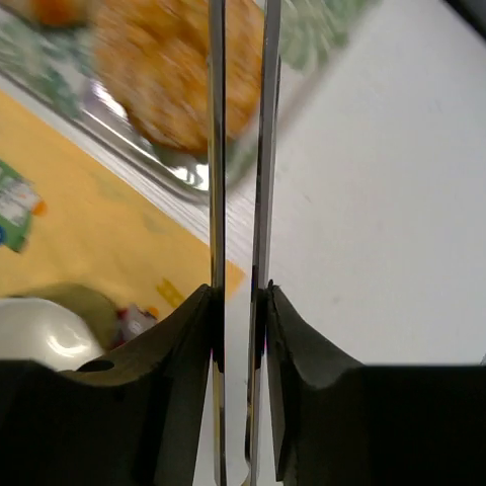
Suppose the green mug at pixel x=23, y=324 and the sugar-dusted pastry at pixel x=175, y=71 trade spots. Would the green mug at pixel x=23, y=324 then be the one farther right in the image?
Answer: yes
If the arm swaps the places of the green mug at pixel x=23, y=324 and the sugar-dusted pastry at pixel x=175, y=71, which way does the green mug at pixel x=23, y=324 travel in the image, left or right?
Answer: right
